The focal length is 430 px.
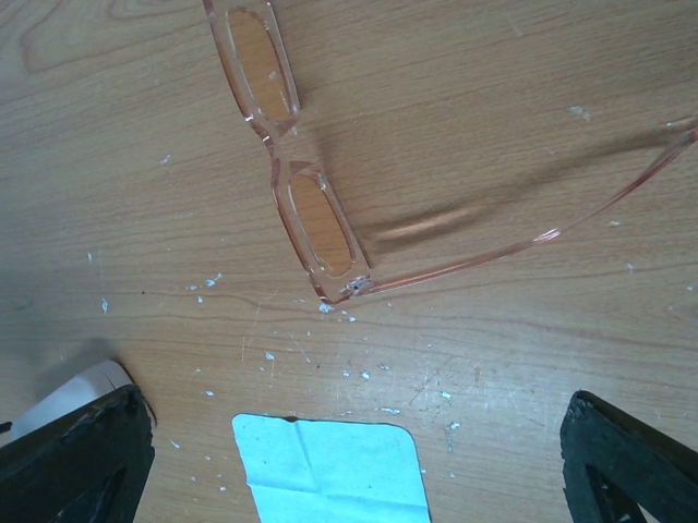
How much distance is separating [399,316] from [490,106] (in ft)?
0.35

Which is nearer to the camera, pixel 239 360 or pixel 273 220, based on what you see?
pixel 273 220

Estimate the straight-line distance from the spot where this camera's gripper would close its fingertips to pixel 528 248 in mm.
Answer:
124

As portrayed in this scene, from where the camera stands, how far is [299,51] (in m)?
0.20

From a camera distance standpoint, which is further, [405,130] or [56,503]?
[405,130]

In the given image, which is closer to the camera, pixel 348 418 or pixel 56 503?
pixel 56 503

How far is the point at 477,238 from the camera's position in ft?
0.63

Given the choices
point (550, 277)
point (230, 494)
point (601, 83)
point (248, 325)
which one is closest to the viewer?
point (601, 83)

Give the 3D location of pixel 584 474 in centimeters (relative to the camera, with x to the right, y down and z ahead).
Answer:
(4.7, 4.3, 8.4)

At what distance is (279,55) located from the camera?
20.9 cm

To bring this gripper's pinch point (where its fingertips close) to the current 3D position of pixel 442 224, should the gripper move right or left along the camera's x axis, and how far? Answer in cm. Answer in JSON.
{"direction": "right", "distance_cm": 4.2}

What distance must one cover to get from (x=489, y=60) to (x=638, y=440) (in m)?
0.15

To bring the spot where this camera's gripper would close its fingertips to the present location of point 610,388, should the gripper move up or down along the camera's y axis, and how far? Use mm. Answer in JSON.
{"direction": "down", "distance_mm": 24}

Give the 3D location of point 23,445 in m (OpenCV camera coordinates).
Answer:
(-0.051, 0.029, 0.066)

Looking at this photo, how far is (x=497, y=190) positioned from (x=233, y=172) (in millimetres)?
142

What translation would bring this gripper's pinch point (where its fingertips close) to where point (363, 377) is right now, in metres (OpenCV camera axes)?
(0.007, 0.034, 0.145)

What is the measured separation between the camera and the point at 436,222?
7.84 inches

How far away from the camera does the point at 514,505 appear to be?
0.22m

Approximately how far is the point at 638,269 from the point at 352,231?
0.412ft

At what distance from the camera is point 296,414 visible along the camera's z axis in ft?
0.89

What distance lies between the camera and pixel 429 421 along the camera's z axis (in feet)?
0.75

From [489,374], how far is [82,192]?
0.29m

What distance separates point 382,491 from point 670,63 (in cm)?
25.4

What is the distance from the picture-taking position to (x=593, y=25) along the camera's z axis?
0.15 meters

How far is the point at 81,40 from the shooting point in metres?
0.26

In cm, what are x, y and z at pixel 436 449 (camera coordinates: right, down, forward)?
(4.8, 10.4, 23.2)

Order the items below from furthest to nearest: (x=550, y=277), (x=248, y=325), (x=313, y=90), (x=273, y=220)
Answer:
(x=248, y=325) > (x=273, y=220) > (x=313, y=90) > (x=550, y=277)
